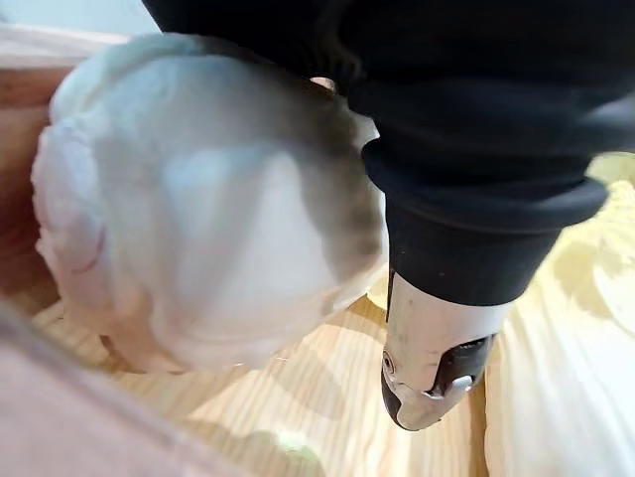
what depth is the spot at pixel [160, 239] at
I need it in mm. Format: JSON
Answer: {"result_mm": 75}
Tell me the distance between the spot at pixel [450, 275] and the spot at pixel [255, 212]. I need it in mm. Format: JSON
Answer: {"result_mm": 49}
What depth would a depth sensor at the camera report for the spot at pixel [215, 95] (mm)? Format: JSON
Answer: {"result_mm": 73}
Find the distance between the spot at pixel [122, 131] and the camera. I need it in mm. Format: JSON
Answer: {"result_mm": 71}
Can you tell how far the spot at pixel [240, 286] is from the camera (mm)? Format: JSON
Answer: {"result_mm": 76}
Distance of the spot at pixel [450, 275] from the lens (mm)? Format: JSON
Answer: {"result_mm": 66}
